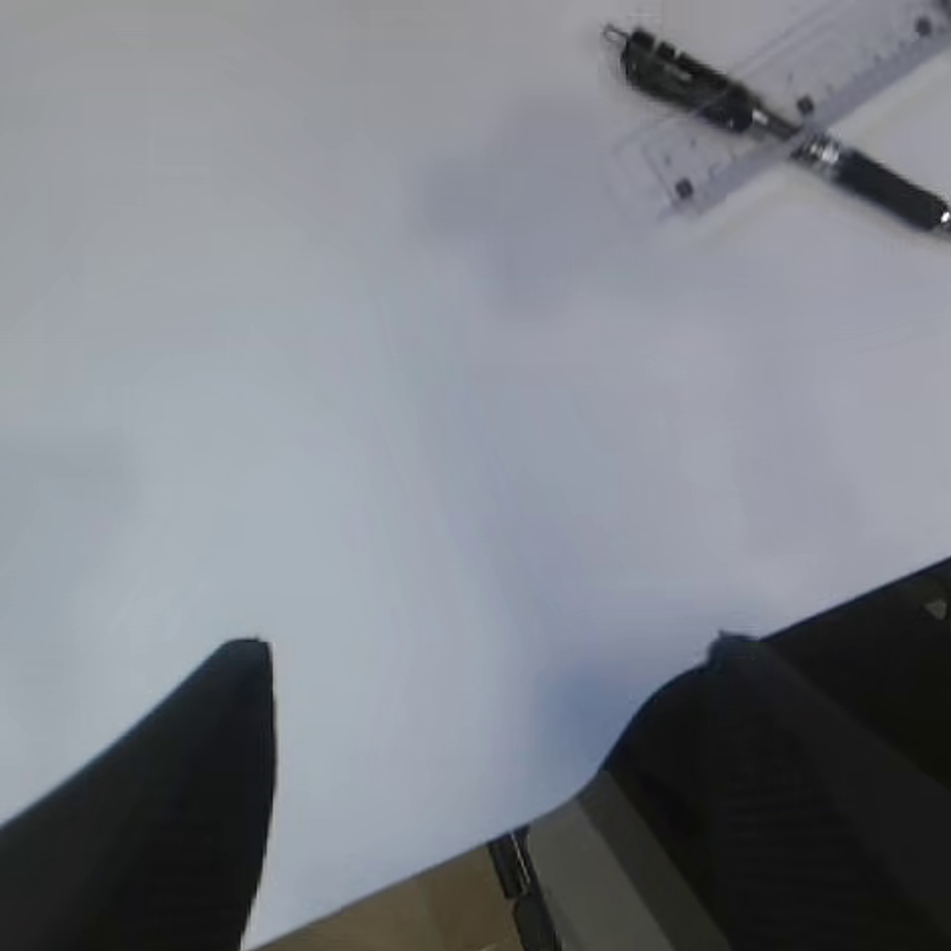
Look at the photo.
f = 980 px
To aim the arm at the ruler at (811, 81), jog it 4.5 inches right and 2.7 inches up.
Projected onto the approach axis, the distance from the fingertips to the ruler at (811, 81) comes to 10.6 inches.
